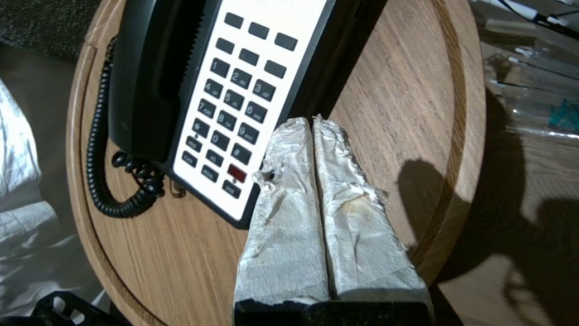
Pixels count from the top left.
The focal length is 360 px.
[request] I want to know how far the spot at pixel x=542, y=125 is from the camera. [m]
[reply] 0.643
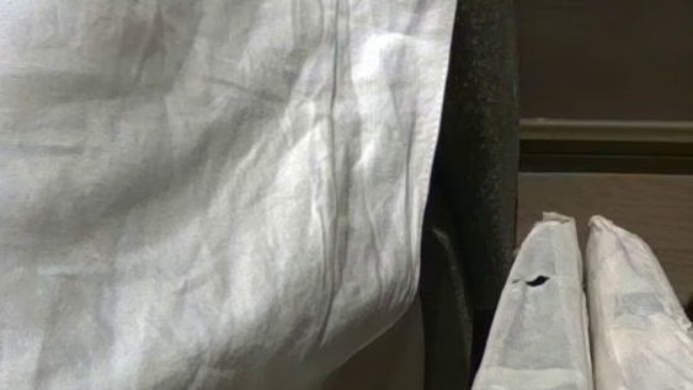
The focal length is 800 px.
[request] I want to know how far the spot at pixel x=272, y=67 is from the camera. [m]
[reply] 0.247
